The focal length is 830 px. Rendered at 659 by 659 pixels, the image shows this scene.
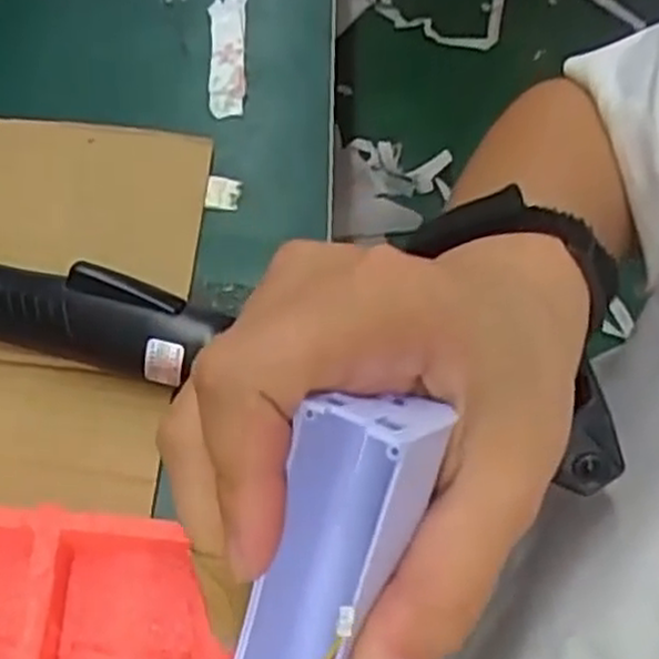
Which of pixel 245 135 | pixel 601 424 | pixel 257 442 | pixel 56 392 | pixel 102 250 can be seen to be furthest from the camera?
pixel 245 135

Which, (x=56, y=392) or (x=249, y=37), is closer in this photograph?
(x=56, y=392)

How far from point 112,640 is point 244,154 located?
26.0cm

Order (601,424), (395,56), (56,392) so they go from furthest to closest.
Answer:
(395,56)
(56,392)
(601,424)

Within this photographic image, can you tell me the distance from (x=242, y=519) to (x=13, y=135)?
0.334 meters

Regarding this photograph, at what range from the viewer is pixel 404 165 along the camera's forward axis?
140.7cm

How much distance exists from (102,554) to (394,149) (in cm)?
116.1

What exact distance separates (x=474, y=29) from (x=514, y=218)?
139.1 cm

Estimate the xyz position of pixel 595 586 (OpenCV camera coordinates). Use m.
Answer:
(0.097, 0.096, 0.322)

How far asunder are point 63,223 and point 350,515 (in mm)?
276

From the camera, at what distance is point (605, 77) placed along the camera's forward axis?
38.2cm

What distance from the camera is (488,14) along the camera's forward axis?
5.207ft

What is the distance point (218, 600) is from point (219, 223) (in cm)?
27.7

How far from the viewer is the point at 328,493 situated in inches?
7.90

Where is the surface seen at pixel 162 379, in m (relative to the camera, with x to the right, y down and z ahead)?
(-0.074, 0.022, 0.358)

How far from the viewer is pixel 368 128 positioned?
139.5cm

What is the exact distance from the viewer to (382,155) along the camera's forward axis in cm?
139.7

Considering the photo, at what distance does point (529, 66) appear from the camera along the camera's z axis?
1.551 m

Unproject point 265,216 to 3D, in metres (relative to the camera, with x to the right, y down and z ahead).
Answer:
(-0.035, -0.058, 0.438)

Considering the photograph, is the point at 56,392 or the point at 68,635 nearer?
the point at 68,635

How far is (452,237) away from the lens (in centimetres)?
29.1

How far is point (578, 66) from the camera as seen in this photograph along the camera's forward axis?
1.303ft
